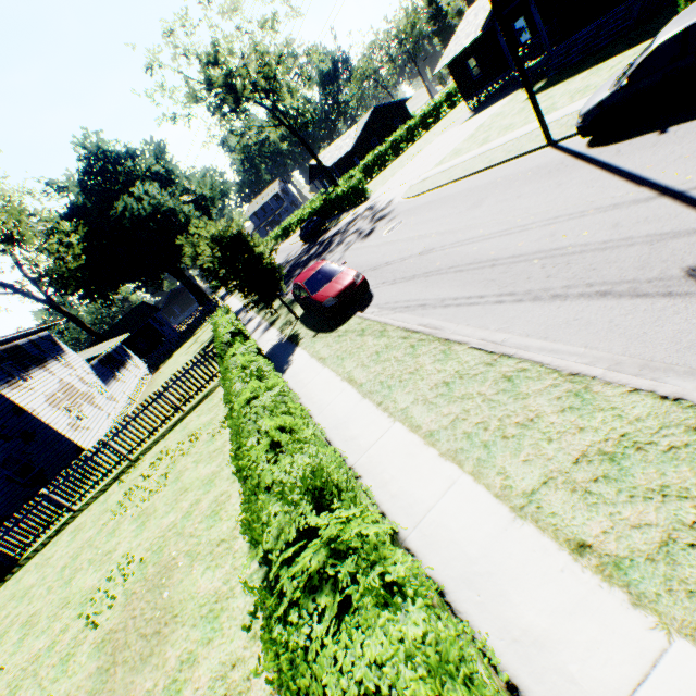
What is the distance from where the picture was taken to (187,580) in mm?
6672

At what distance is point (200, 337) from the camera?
34.5 metres

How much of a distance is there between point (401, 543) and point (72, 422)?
2237 cm

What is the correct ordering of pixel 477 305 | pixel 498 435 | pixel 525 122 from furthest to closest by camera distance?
pixel 525 122
pixel 477 305
pixel 498 435

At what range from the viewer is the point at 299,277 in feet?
45.6

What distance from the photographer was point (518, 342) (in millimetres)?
5836

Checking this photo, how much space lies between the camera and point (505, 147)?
49.4ft

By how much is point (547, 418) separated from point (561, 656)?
2.36 m

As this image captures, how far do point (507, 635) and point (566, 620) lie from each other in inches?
20.2

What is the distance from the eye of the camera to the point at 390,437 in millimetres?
5887

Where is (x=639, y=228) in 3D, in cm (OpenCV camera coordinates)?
(502, -205, 598)

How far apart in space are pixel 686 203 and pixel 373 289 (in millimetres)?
8166

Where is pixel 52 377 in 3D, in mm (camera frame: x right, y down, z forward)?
(-18202, 1844, 21453)

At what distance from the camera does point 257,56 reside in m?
31.5

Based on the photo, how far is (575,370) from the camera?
458cm

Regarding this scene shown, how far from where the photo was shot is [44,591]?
10.9 m

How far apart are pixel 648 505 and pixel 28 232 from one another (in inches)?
1748

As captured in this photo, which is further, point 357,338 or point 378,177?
point 378,177

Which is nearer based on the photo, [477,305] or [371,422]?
[371,422]

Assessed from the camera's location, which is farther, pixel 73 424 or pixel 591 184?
pixel 73 424

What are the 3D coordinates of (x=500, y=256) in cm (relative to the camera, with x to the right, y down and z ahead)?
(367, -221, 836)

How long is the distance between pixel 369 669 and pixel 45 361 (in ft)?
92.2

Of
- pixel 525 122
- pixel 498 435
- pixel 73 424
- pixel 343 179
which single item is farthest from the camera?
pixel 343 179
